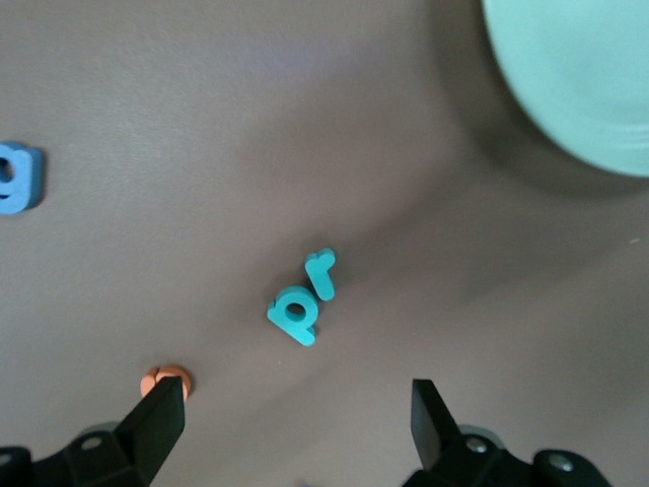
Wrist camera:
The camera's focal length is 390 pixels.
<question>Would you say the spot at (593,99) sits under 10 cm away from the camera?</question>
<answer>no</answer>
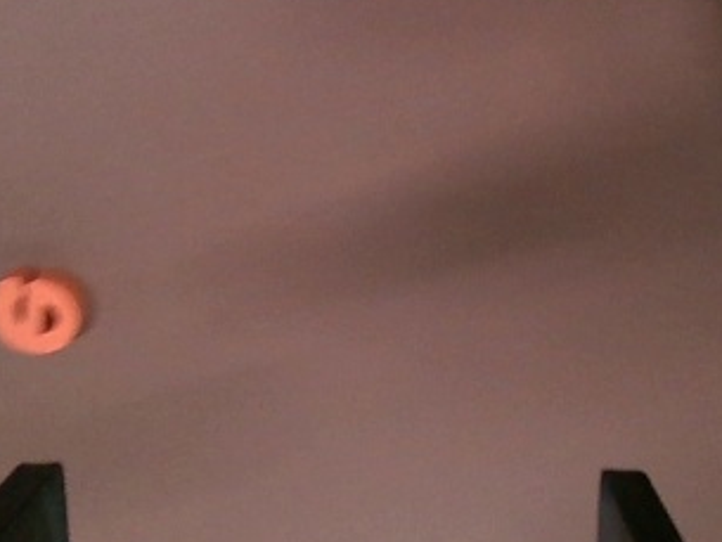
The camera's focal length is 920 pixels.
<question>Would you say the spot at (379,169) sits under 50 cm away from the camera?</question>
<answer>yes</answer>
